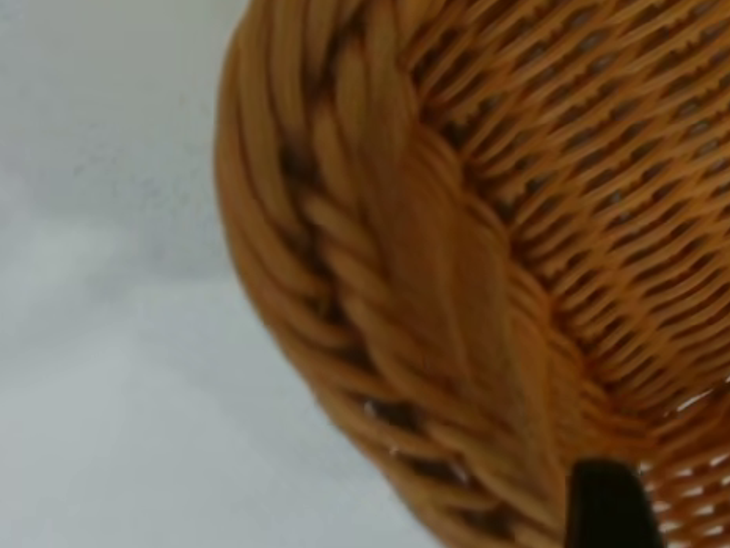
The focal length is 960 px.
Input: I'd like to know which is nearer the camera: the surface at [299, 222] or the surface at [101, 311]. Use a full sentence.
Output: Of the surface at [299, 222] and the surface at [101, 311], nearest the camera position is the surface at [299, 222].
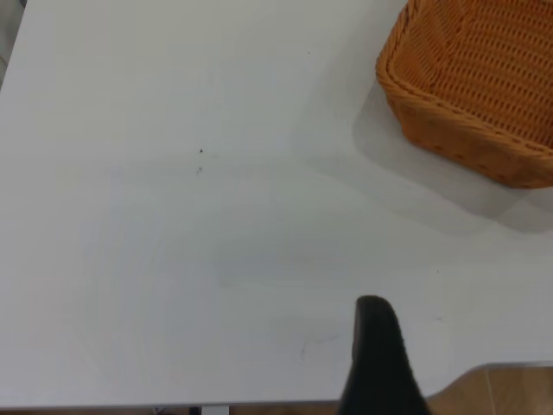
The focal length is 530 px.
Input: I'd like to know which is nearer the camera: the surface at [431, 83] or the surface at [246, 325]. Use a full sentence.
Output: Of the surface at [431, 83] and the surface at [246, 325], nearest the camera position is the surface at [246, 325].
